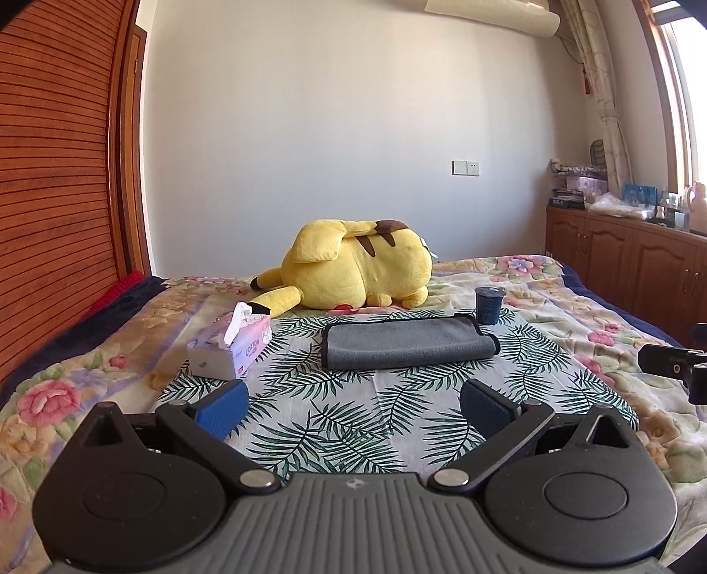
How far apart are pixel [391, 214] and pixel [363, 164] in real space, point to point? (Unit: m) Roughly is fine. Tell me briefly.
The real-world distance between pixel [391, 214] and pixel [363, 164] is approximately 0.3 meters.
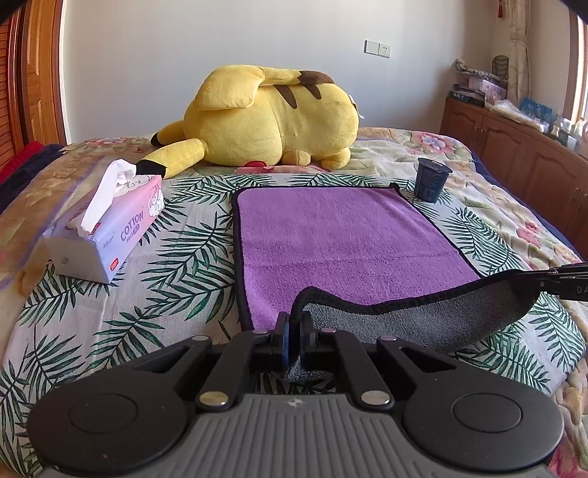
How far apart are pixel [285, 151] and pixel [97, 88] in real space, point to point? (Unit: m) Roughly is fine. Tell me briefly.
The real-world distance between pixel [285, 151] and pixel [97, 88] is approximately 1.5 meters.
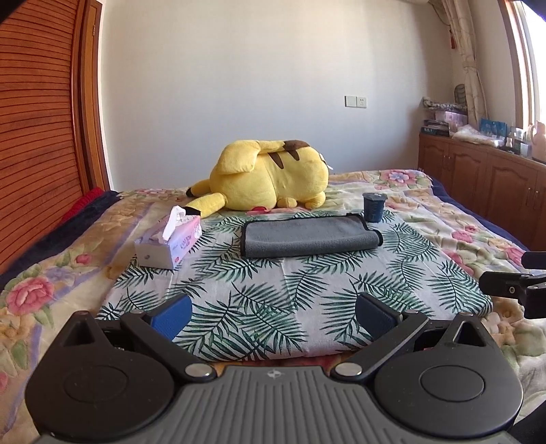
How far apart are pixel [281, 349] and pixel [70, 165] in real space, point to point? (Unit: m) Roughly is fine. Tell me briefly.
The real-world distance between pixel [281, 349] and pixel [70, 165] is approximately 0.9 meters.
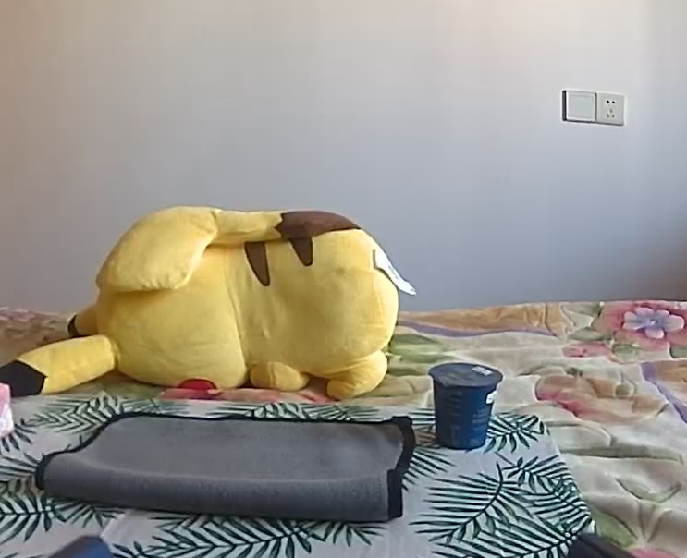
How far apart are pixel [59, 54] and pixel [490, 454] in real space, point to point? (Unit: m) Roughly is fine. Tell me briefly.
The real-world distance between pixel [59, 54] and pixel [490, 454] is approximately 1.8 meters.
